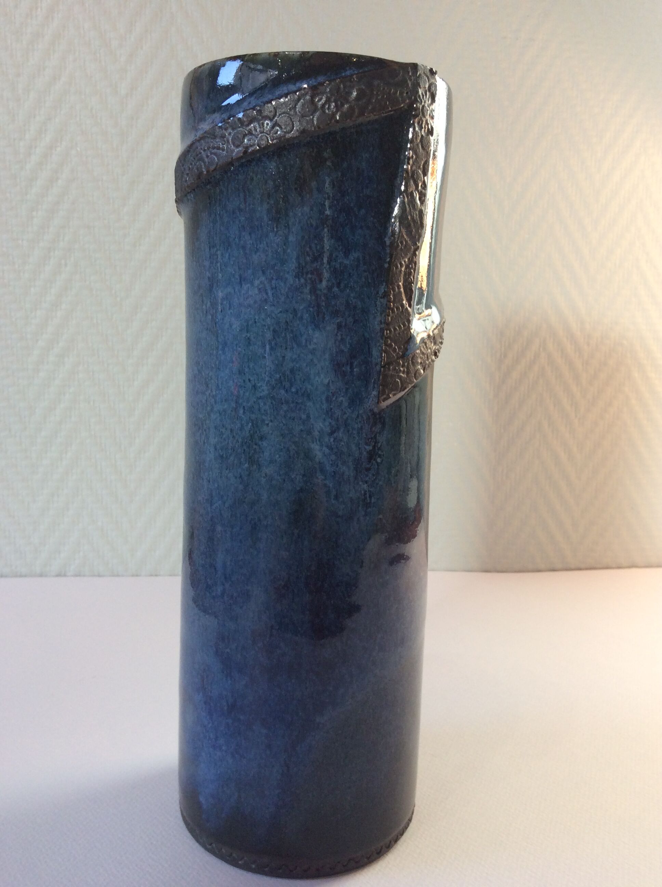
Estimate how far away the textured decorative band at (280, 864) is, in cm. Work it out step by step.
Edges: (181, 817), (411, 820)
Physical size ≈ 8.9 cm
Size in the image = √((411 - 181)² + (820 - 817)²) = 230 px
Focal length ≈ 820 px
Depth = focal length · physical size / size in the image = 820 · 8.9 / 230 = 31.7 cm
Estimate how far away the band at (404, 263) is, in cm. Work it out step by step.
Edges: (387, 61), (387, 405)
Physical size ≈ 12.1 cm
Size in the image = 405 - 61 = 344 px
Depth = focal length · physical size / size in the image = 820 · 12.1 / 344 = 28.8 cm
